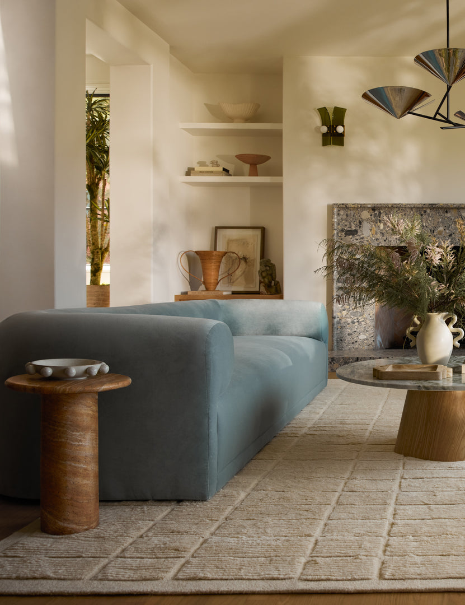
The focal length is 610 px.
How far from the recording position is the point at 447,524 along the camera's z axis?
188cm

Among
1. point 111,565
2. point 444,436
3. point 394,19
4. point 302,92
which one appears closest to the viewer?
point 111,565

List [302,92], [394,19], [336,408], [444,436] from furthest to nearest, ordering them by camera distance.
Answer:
[302,92] → [394,19] → [336,408] → [444,436]

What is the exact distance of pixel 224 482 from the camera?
7.25 ft

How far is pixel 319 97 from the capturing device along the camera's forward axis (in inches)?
228

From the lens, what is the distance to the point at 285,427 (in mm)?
3189

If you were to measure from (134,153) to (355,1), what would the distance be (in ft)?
6.97

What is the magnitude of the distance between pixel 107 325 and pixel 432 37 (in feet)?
14.8

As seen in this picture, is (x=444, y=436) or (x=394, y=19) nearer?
(x=444, y=436)

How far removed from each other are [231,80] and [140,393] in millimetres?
5006

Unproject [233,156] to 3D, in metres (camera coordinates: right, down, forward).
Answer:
(0.01, -1.52, 6.39)

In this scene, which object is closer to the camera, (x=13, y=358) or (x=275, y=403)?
(x=13, y=358)

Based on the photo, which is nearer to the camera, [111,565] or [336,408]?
[111,565]

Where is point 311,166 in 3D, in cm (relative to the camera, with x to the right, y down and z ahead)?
(75, -129, 581)

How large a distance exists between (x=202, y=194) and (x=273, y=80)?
4.52 feet

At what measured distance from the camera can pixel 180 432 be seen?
2043mm

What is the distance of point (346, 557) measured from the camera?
1.65 m

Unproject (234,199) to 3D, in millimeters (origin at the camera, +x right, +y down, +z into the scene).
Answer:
(18, -1078, 6383)

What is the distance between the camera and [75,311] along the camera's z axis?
241 centimetres

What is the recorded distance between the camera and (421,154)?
18.9ft

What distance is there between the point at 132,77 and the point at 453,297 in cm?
356

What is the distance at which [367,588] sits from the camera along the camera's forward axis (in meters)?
1.48

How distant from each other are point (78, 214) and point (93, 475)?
97.8 inches
